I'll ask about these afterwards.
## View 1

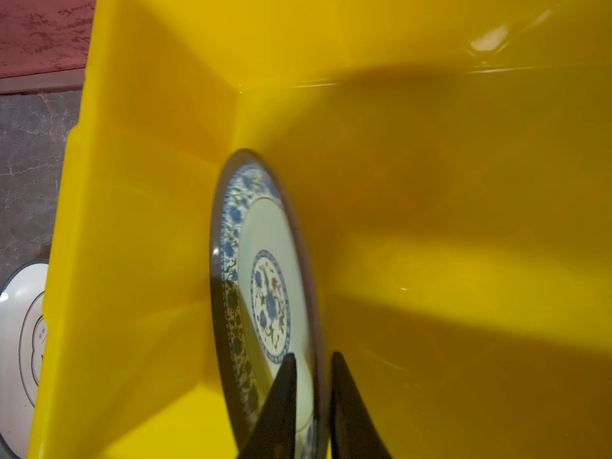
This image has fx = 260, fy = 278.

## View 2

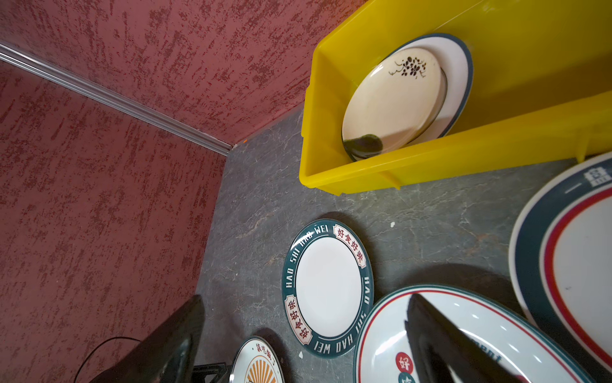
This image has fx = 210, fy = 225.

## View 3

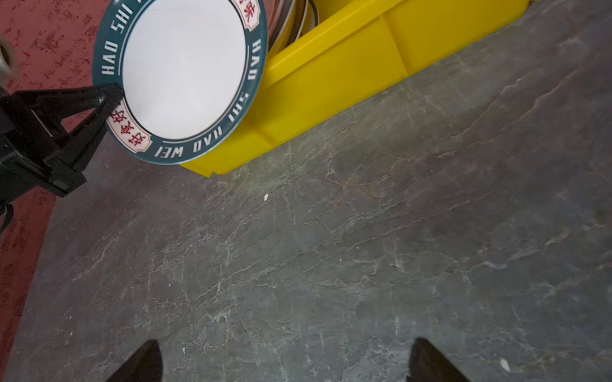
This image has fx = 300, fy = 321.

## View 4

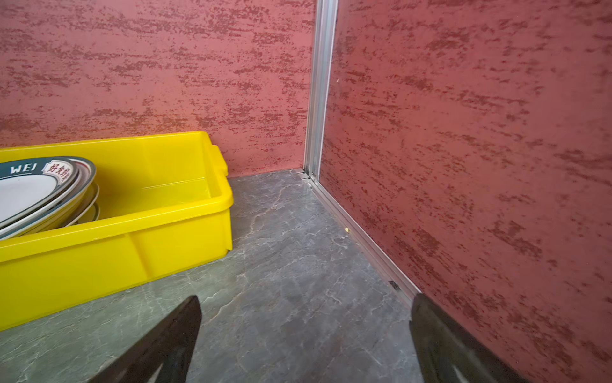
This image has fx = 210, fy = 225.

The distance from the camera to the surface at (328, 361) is 21 centimetres.
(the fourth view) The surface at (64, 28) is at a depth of 30 centimetres.
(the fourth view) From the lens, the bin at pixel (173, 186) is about 42 centimetres away.
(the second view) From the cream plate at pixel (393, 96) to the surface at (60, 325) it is 90 centimetres.
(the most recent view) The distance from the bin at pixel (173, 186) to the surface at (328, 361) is 38 centimetres.
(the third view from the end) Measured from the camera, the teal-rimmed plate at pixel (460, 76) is 23 centimetres away.
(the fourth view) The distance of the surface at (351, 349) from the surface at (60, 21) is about 54 centimetres.
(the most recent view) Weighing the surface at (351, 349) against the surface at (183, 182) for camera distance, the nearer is the surface at (351, 349).
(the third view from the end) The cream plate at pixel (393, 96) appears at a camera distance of 32 centimetres.
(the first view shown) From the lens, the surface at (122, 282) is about 14 centimetres away.
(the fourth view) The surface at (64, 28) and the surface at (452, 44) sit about 52 centimetres from each other.
